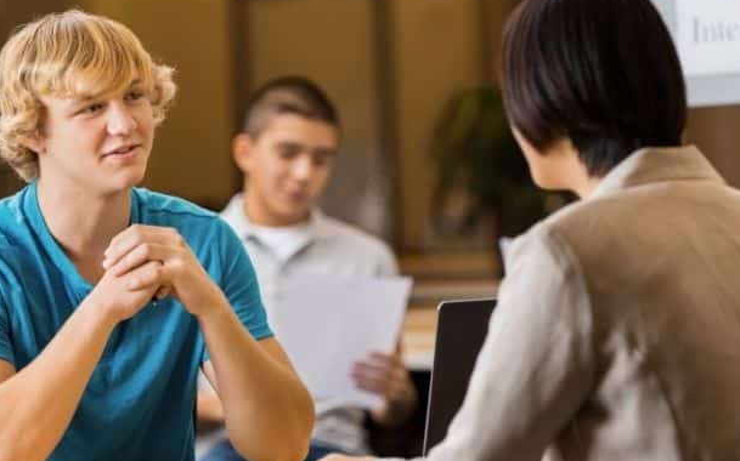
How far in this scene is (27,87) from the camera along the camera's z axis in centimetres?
391

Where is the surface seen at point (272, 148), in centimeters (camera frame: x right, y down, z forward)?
(-26, -22, 668)

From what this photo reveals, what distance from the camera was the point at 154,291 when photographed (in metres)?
3.65

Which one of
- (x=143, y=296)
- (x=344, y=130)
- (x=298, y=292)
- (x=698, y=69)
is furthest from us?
(x=344, y=130)

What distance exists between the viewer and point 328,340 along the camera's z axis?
5977mm

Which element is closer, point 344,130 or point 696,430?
point 696,430

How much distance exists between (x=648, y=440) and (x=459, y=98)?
30.3ft

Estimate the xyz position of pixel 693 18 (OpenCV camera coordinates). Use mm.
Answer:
(602, -395, 4588)

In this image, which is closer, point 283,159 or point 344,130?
point 283,159

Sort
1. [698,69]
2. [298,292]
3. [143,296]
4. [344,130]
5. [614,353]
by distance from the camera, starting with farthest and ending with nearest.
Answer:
[344,130] > [298,292] > [698,69] > [143,296] > [614,353]

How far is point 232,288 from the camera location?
13.4 feet

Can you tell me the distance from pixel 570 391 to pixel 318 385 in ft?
11.9

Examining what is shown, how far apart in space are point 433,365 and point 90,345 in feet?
1.62

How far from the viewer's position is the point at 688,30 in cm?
459

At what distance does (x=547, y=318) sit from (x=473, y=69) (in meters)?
20.5

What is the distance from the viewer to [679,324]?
2498 millimetres

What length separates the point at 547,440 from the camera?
2.53 m

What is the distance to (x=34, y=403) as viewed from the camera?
11.5 ft

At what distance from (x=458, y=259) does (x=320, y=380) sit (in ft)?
53.9

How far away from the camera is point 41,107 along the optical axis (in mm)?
3919

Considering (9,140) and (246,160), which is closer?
(9,140)

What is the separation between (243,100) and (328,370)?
16497 millimetres

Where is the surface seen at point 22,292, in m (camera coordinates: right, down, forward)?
(-0.54, 0.10, 3.82)
